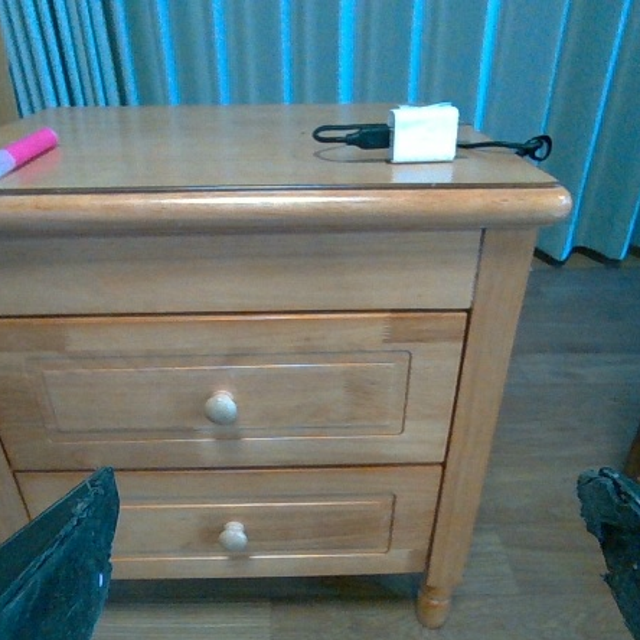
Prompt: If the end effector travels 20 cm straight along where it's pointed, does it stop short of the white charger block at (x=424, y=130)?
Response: yes

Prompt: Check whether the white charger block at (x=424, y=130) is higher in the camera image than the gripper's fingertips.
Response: Yes.

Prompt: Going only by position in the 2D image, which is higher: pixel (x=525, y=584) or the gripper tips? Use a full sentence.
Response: In the 2D image, the gripper tips appear higher than pixel (x=525, y=584).

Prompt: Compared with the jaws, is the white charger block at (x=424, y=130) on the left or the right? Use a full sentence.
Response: The white charger block at (x=424, y=130) lies to the gripper's right.

